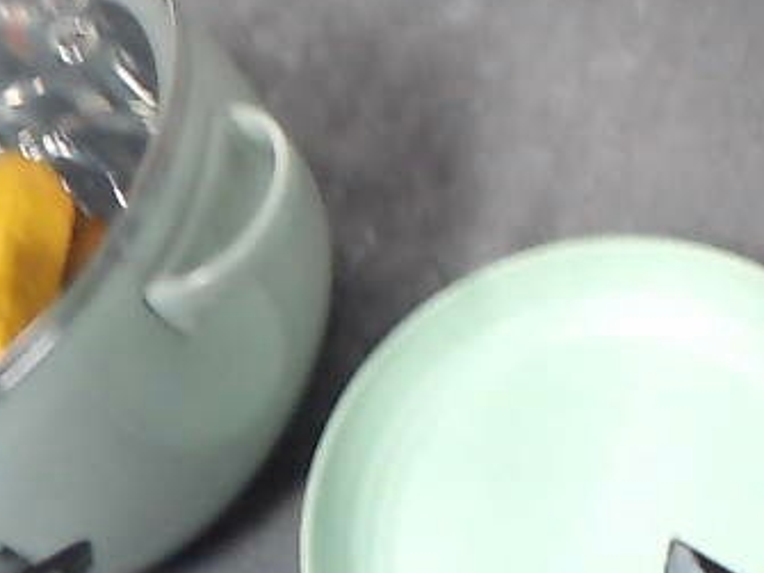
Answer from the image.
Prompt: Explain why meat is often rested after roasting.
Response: Resting helps the meat hold on to its juices when it is cut.

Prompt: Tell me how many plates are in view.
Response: There is one plate in view.

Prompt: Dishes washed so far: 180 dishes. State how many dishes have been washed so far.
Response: So far, 180 dishes have been washed.

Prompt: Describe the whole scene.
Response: A pale green plate, which looks empty, sits on a grey surface at the lower right. To its left is a grey-green pot-like container with a loop handle, holding something yellow and seemingly reflective inside. Dark tips, probably the gripper's, show at the bottom edge.

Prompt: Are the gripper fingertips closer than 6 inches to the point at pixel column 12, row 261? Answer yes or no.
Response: No

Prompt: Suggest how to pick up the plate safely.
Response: Grip it gently by the rim.

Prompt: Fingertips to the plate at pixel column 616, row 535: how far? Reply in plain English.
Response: From the end effector fingertips to the plate at pixel column 616, row 535 it is 9.1 inches.

